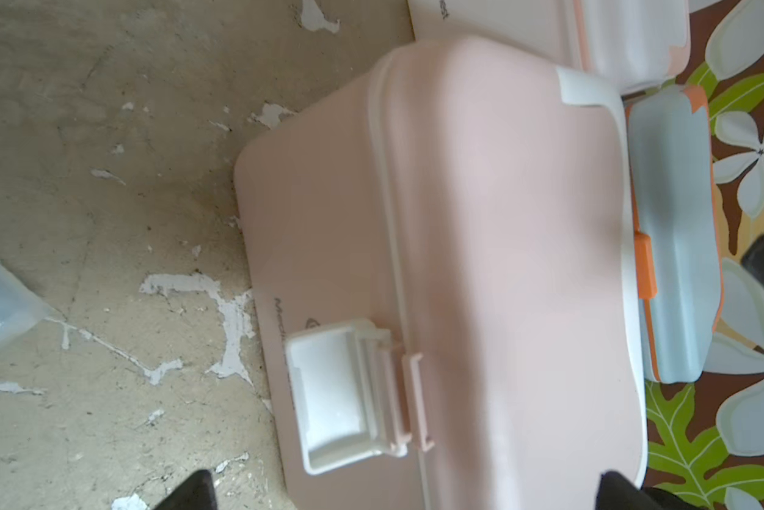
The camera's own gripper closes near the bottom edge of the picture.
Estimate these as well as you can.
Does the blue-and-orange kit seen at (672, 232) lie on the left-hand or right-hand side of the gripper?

right

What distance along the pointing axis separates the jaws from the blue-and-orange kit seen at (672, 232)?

roughly 21.3 cm

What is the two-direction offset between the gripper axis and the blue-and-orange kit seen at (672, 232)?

right 19.3 cm / down 2.7 cm

